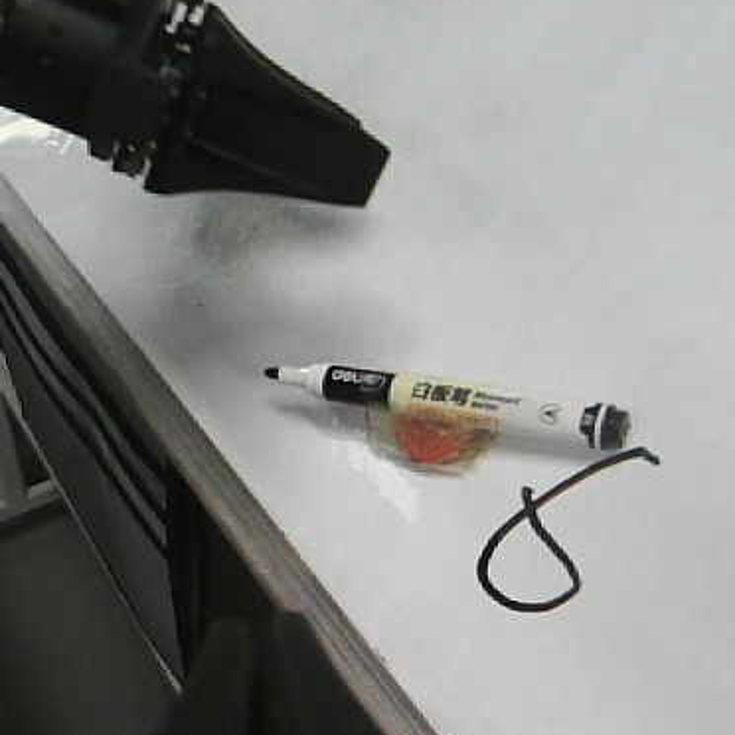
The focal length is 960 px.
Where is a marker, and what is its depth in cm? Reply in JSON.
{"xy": [579, 423], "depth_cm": 31.4}
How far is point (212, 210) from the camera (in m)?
0.471
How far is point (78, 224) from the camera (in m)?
0.532
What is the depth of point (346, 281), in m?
0.409
